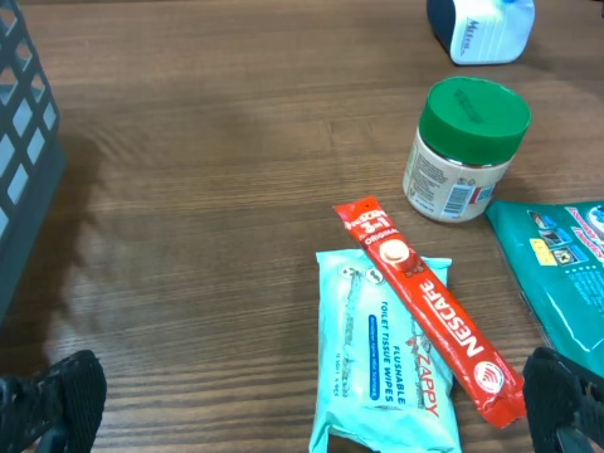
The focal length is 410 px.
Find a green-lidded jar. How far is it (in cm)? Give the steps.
Position in the image: (475, 117)
Endpoints: (428, 216), (491, 82)
Apparent size = √((491 − 428)² + (216 − 82)²) = 148 px
True size ≈ 10.0 cm
Depth = focal length × true size ÷ apparent size = 410 × 10.0 ÷ 148 = 27.7 cm
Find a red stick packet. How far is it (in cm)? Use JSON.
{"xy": [488, 378], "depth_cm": 19.9}
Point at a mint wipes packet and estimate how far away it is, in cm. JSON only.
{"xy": [385, 408], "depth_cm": 18.8}
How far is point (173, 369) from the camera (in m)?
0.23
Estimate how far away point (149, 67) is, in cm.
42.9
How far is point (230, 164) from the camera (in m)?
0.34
